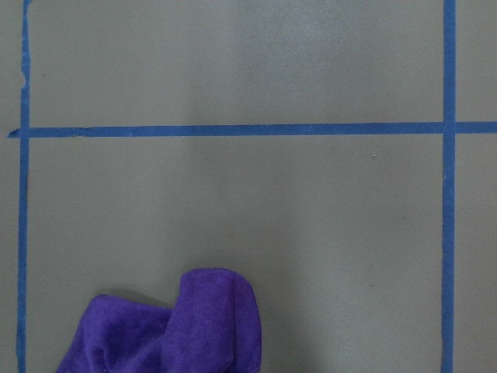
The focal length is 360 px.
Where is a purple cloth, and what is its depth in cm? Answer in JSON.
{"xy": [210, 334], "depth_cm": 27.6}
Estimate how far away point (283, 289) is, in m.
0.324
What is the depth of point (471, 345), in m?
0.303
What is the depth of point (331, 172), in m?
0.318
